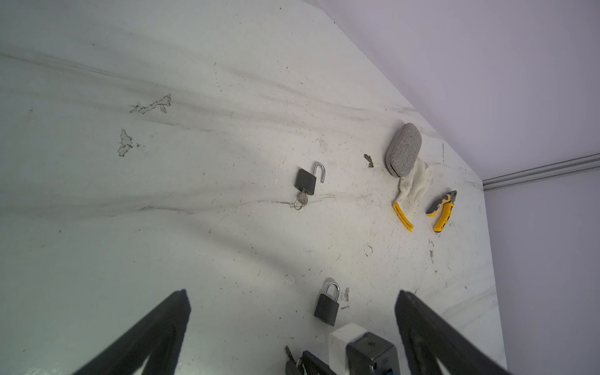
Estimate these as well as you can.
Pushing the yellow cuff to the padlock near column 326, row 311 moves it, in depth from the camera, closer
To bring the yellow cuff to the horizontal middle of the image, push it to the left.
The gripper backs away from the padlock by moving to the left.
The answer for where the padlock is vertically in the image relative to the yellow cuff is down.
